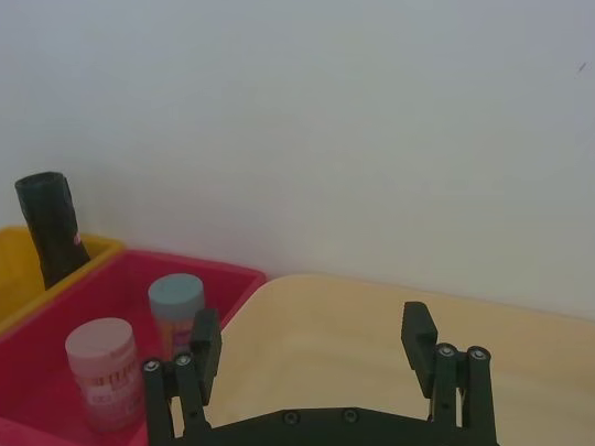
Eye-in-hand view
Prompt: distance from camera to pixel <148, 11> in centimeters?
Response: 40.0 centimetres

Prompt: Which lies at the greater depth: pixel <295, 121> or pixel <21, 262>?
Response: Pixel <21, 262>

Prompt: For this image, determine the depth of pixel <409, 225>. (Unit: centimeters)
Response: 39.5 centimetres

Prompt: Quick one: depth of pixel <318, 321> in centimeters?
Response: 43.5 centimetres

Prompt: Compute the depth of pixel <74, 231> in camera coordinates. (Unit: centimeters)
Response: 45.8 centimetres

